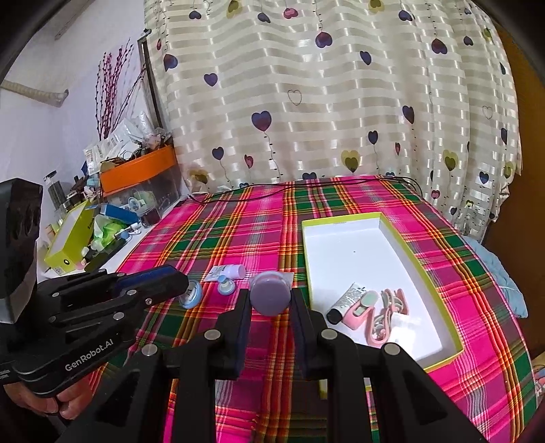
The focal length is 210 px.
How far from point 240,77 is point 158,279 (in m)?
0.643

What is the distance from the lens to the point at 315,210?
0.462m

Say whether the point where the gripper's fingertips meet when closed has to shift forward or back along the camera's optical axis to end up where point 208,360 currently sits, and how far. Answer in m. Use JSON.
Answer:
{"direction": "back", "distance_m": 0.063}

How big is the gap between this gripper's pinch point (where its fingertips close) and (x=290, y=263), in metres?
0.202

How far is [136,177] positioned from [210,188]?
0.273m

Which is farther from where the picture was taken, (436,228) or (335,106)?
(335,106)

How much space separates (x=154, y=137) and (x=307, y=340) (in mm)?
720

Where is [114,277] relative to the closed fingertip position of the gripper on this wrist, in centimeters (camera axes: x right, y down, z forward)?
(-12.7, -0.6, 0.3)

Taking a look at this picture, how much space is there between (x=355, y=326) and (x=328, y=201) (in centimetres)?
34.6

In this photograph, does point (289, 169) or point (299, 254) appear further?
point (289, 169)

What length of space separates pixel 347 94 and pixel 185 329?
701 mm

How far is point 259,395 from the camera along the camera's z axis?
16.8cm

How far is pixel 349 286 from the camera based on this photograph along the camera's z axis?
0.868 ft

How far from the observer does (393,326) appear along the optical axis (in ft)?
0.591

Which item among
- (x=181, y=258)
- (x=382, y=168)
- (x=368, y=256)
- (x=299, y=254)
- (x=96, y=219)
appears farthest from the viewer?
(x=382, y=168)

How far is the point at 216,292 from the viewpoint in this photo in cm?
30.4

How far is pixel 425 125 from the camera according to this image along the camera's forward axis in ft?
1.471

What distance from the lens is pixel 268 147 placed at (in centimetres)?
62.1

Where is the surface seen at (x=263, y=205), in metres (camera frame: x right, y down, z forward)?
(-0.017, -0.087, 0.533)

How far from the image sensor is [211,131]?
59.8cm

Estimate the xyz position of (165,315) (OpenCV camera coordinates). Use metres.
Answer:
(-0.162, 0.117, 0.279)

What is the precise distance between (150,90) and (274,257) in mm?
799

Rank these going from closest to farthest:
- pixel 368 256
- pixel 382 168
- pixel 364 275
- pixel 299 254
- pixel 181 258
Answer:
pixel 364 275 → pixel 368 256 → pixel 299 254 → pixel 181 258 → pixel 382 168

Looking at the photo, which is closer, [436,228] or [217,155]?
[436,228]

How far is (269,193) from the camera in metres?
0.599

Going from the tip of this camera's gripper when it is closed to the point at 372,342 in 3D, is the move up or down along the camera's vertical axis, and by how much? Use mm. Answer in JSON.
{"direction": "down", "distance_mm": 68}

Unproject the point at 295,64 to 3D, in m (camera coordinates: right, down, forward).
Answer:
(0.076, -0.526, 0.462)
